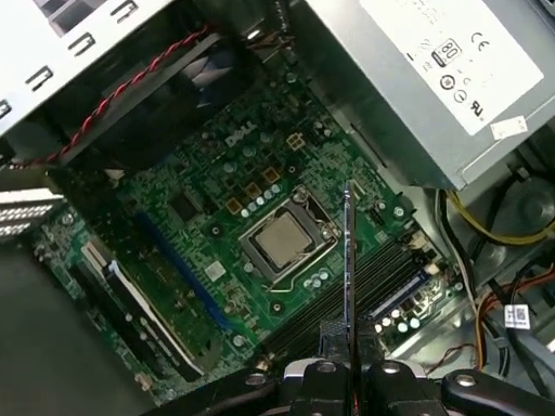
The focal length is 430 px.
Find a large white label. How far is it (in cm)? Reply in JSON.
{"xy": [425, 5], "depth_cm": 18.9}
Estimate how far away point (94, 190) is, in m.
0.290
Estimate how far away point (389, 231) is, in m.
0.328
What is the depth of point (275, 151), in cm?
33.0
